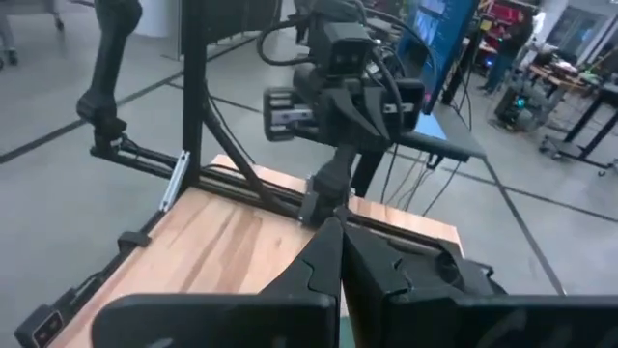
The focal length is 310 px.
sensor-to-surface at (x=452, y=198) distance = 2.77 m
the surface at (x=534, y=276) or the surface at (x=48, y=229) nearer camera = the surface at (x=48, y=229)
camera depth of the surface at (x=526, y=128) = 4.66 m
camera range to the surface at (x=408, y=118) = 0.38 m
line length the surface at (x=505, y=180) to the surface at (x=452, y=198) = 0.99 m
